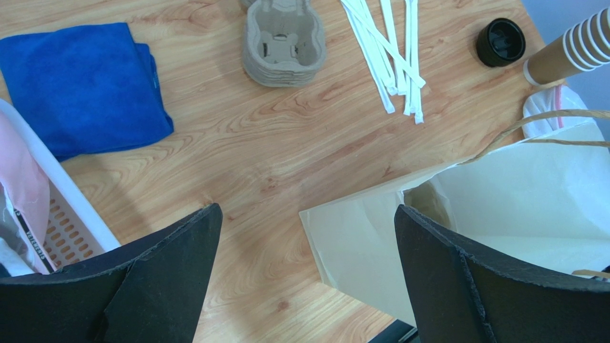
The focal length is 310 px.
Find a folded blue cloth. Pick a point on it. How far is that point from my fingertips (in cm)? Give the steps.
Where the fingertips would meet: pixel (307, 214), depth ≈ 14.9 cm
Folded blue cloth: pixel (79, 85), depth ≈ 37.9 cm
Forward = object depth - fingertip depth = 37.9 - 14.9 = 23.0 cm
Right of the fingertips ≈ -28.4 cm
Down from the fingertips ≈ -12.9 cm
Distance = √(forward² + right² + down²) = √(23.0² + (-28.4)² + (-12.9)²) = 38.8 cm
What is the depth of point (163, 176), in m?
0.416
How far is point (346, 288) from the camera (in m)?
0.362
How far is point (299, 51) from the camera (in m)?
0.447
